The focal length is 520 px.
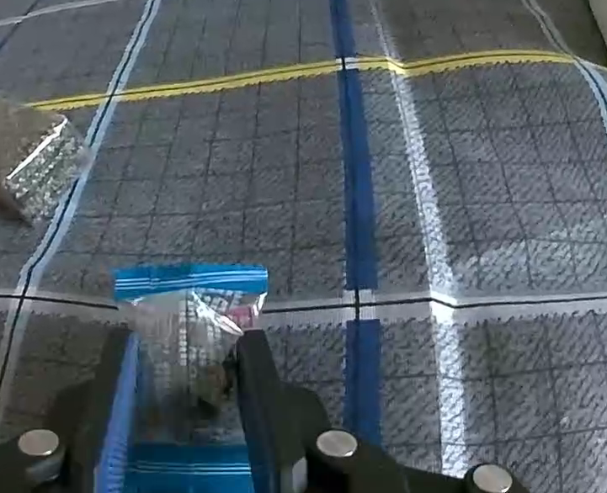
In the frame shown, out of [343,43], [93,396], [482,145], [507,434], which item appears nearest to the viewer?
[93,396]

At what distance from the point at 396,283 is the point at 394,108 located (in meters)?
0.076

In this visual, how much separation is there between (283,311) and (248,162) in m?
0.062

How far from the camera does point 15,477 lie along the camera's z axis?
0.065m

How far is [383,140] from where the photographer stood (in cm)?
17.8

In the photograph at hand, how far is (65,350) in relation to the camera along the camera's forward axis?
14.0 centimetres

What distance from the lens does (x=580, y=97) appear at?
0.597 feet

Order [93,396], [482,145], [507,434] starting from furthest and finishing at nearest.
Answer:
1. [482,145]
2. [507,434]
3. [93,396]

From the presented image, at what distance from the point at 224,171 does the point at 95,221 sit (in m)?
0.049

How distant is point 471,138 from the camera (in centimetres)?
17.5

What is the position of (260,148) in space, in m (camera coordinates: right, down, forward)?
(-0.015, -0.035, 0.183)

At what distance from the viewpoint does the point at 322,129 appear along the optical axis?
0.607 feet

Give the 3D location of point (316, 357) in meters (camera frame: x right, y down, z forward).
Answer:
(0.004, 0.029, 0.133)

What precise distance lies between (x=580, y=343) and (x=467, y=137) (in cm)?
8.2

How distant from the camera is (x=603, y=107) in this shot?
0.177 metres

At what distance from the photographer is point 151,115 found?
0.203m

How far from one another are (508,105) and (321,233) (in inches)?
3.63

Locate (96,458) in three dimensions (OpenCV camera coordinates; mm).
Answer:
(-31, 35, 73)

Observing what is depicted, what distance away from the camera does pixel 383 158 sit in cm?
17.3

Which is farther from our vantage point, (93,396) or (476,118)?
(476,118)

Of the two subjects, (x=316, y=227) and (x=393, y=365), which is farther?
(x=316, y=227)
